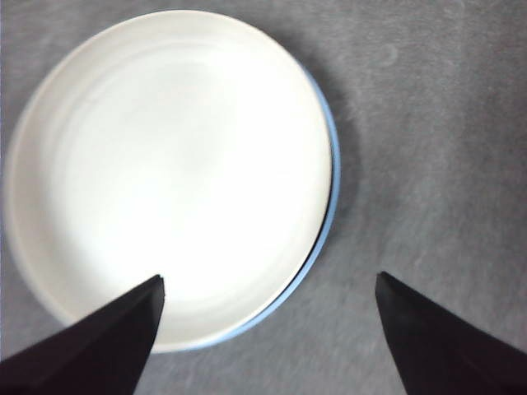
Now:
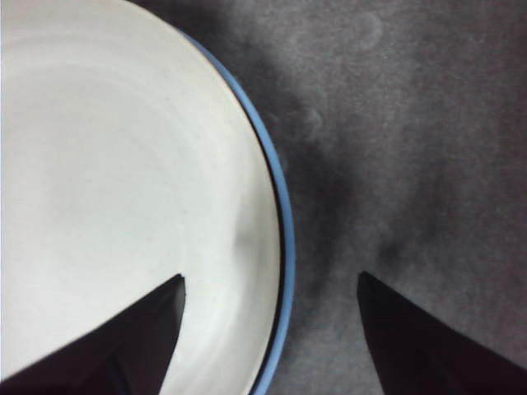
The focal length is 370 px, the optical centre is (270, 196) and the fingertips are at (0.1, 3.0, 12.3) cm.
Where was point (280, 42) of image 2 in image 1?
[332, 58]
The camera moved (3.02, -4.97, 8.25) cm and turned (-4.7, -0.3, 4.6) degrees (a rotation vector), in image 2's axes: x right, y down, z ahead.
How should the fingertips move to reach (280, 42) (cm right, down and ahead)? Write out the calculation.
In image 1: (332, 58)
Lens distortion: small
Without the rotation = (332, 58) rotated by (4.7, 0.3, -4.6) degrees = (323, 17)
Disparity in x = 323 − 280 = 43 px
Pixels from centre = 323 − 270 = 53 px
Depth = (focal length × move right − pixels from centre × move ahead) / disparity = (370 × 3.02 − 53 × 8.25) / 43 = (1117.4 − 437.25) / 43 = 680.15 / 43 = 15.8 cm
Right of the camera = (x − centre x) × depth / focal length = (280 − 270) × 15.8 / 370 = 0.4 cm
Down from the camera = (y − centre y) × depth / focal length = (42 − 196) × 15.8 / 370 = -6.6 cm
From the fingertips = (right, down, depth) − fingertips = (0.4, -6.6, 15.8) − (0.1, 3.0, 12.3) = (0.3, -9.6, 3.5) cm
Between the fingers? no
